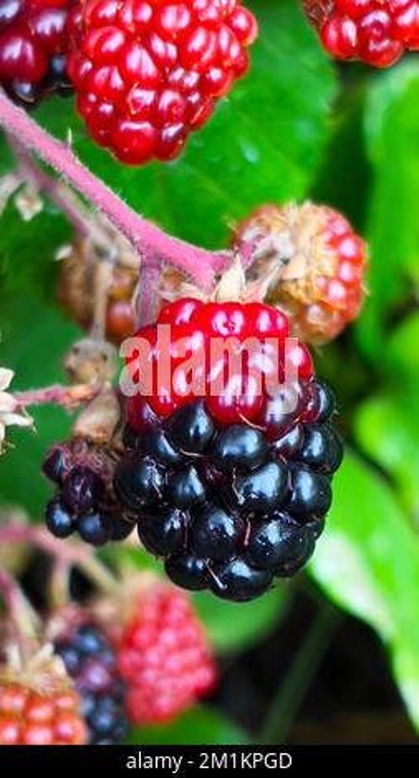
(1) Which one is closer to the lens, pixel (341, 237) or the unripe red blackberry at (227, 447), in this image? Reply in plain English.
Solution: The unripe red blackberry at (227, 447), by the look of it.
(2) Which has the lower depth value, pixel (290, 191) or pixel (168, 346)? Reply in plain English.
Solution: I'd say pixel (168, 346).
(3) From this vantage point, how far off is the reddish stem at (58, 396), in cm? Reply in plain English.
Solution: Roughly 15.8 cm from the viewpoint.
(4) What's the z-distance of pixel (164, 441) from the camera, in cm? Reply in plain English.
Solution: Estimated at 14.5 cm.
